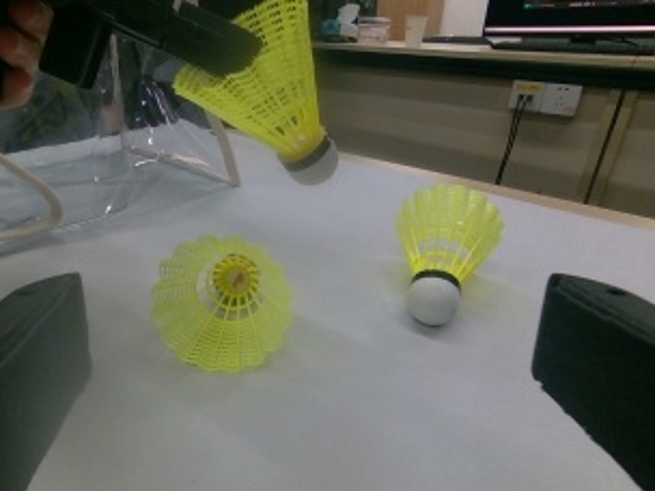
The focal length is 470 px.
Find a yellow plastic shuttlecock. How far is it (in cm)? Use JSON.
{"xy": [449, 218], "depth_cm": 27.6}
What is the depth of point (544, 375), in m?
0.09
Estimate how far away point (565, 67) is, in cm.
132.4
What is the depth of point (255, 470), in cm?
17.3
